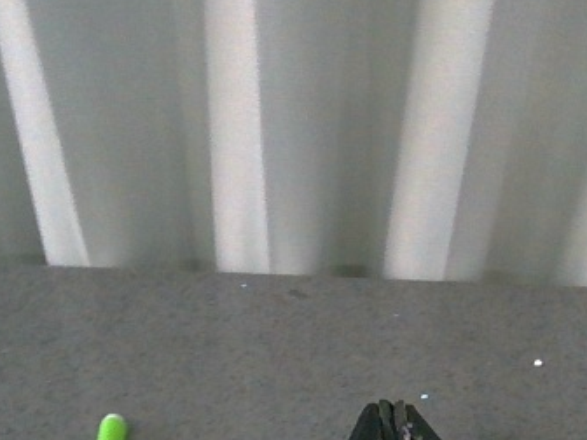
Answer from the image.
the spot at pixel (334, 98) camera range - 53cm
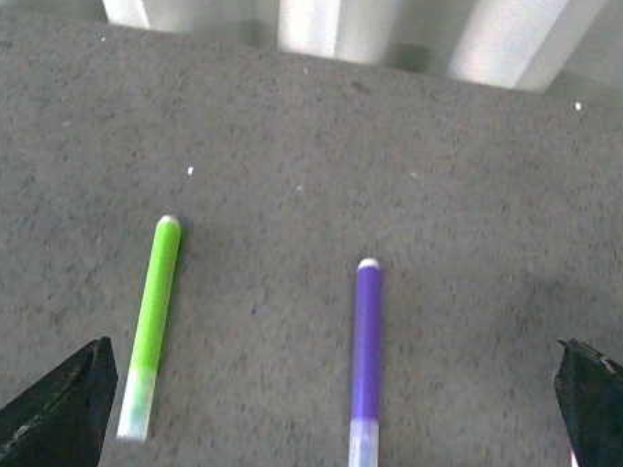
the purple pen at pixel (365, 370) camera range - 31cm
